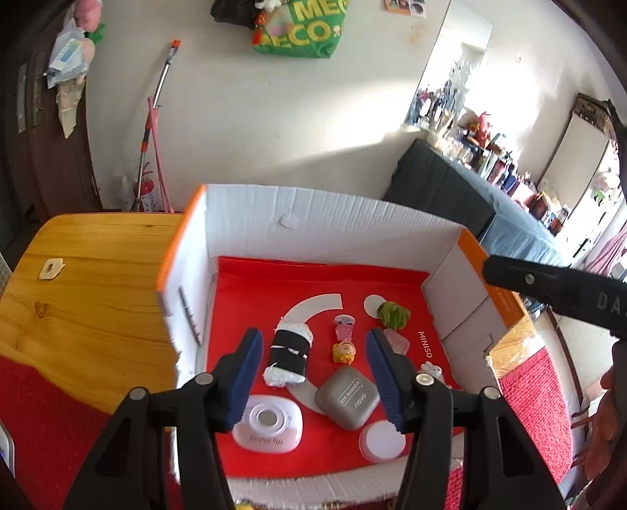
I want to know how far the spot at [413, 132] is from the black-and-white fuzzy roll seen at [289, 355]. Use mm.
Answer: 1250
Where in the image do you see a round white lid, and how far from the camera (in mm)?
Answer: [382, 439], 158 millimetres
Locate the grey eye-shadow case with one point.
Answer: [348, 396]
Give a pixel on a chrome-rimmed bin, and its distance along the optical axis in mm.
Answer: Not in frame.
